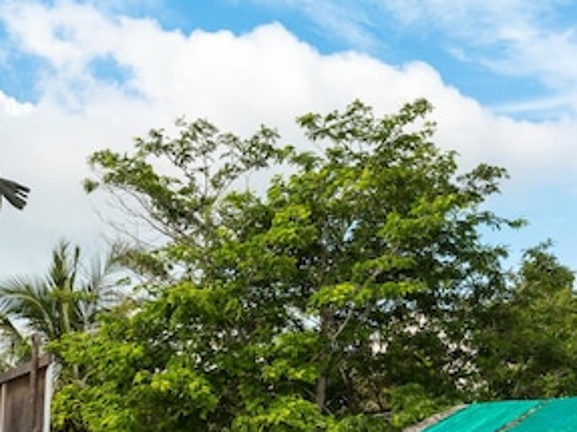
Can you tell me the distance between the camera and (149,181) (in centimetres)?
2158

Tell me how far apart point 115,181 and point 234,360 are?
451 cm

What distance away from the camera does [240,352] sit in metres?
19.3

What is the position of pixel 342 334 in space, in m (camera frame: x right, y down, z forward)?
(0.83, 1.84, 20.37)

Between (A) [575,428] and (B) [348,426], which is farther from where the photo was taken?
(B) [348,426]

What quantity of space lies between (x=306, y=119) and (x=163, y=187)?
105 inches

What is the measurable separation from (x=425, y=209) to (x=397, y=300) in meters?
1.87

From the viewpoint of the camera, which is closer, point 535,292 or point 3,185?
point 3,185

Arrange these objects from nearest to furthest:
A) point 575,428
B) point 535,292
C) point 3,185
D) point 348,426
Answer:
point 3,185, point 575,428, point 348,426, point 535,292

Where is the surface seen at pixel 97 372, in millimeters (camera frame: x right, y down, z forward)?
(-3006, 2469, 20371)

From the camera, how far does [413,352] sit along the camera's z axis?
2125 cm

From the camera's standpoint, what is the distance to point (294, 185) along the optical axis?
20.5 metres

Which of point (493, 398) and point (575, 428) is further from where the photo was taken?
point (493, 398)

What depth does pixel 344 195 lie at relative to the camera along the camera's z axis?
66.7 ft

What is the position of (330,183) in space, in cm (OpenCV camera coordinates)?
(66, -51, 2038)

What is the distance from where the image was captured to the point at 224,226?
21005 millimetres

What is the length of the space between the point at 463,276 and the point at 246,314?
373 cm

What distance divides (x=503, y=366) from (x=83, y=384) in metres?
7.09

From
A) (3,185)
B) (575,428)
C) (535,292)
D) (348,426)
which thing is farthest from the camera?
(535,292)

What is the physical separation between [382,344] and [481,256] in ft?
7.03

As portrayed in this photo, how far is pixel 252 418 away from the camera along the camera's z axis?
18256 mm

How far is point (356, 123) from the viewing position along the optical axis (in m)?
21.6

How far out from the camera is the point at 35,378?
8.62m
